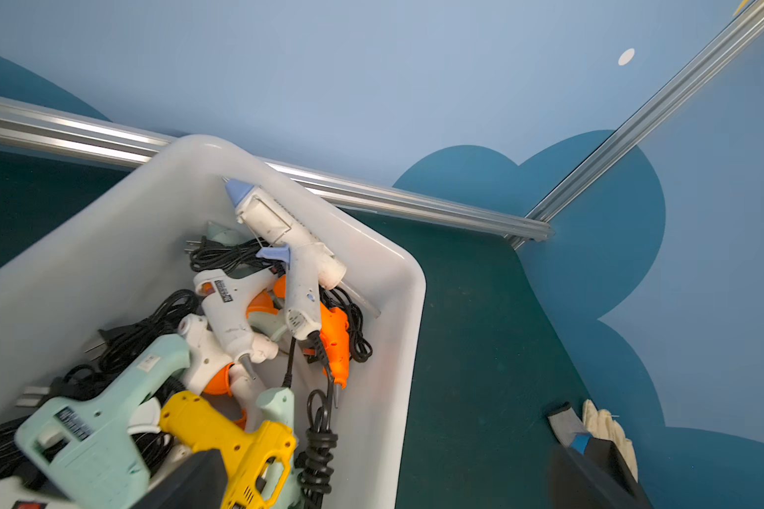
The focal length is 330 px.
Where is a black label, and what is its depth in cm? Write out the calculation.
Pixel: (68, 416)
Endpoints: (61, 409), (87, 437)
Size in the image = √((87 − 61)² + (437 − 409)²) = 38 px
True size ≈ 2.8 cm
Depth = focal length × true size ÷ size in the image = 330 × 2.8 ÷ 38 = 24.3 cm
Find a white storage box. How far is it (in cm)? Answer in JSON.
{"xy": [95, 275], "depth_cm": 27.1}
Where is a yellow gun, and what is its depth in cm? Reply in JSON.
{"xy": [191, 420], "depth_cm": 26.5}
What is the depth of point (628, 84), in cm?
57.3
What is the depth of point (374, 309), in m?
0.43
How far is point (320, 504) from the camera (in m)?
0.28
